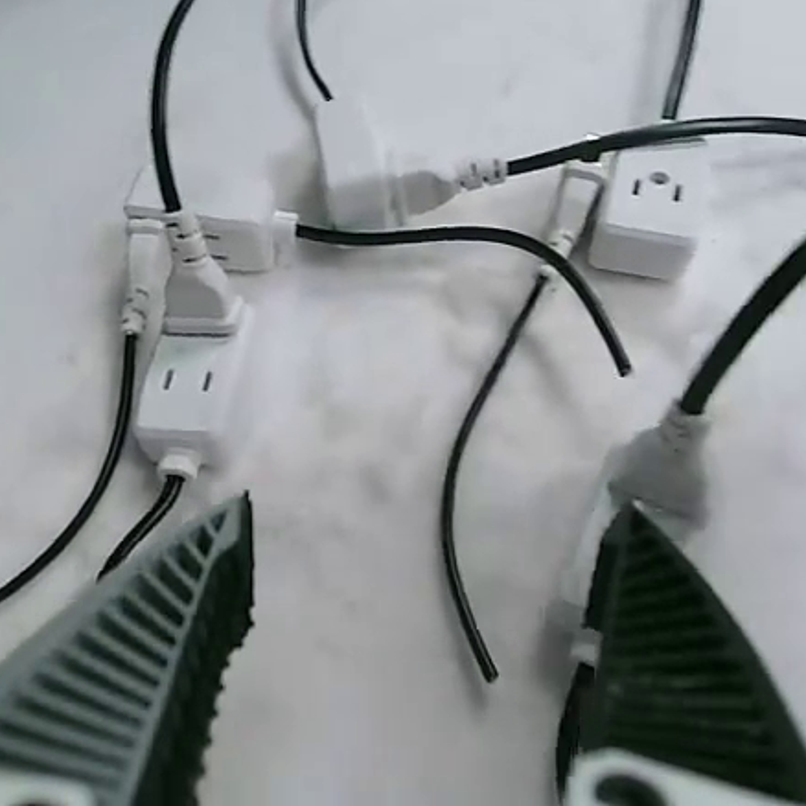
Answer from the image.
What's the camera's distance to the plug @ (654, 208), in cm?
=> 23.1 cm
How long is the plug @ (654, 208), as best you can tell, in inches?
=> 1.5 in
